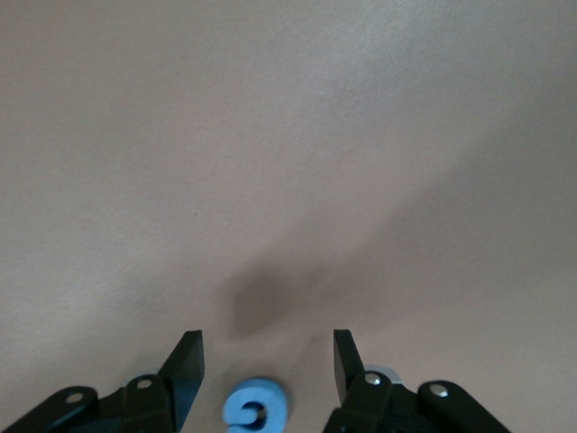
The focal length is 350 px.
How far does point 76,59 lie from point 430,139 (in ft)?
0.59

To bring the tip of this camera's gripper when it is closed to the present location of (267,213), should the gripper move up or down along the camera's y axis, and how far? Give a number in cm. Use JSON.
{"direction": "up", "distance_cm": 6.2}

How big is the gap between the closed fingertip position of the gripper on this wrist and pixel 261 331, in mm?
17

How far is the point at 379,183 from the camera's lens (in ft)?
0.57

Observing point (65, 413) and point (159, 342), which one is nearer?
point (65, 413)

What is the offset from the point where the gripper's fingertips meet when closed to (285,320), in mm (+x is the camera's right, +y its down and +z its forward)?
(8, -7, 16)

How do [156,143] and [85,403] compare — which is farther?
[156,143]

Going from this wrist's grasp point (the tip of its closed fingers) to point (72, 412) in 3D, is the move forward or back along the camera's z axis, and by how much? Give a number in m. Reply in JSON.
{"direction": "back", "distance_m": 0.066}

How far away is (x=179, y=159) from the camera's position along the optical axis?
173 mm

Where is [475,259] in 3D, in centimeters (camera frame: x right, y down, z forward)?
(9.5, 2.1, 17.8)

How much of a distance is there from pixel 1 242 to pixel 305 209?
0.514 feet

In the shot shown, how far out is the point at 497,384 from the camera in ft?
0.60

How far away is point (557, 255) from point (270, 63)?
0.17m

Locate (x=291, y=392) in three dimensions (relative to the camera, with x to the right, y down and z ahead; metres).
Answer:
(0.001, 0.092, 0.184)

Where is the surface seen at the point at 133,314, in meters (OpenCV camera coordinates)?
(-0.081, 0.050, 0.180)

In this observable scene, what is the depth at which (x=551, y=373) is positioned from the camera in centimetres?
18.3

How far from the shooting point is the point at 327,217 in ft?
0.58

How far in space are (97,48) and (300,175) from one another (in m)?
0.12

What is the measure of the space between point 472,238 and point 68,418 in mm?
180

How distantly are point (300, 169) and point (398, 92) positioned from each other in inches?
2.39

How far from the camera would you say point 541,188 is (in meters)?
0.17

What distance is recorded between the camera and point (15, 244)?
17.7 cm

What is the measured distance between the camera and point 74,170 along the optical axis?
174 millimetres

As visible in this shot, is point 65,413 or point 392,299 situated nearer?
point 65,413

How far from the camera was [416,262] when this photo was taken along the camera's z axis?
178 millimetres
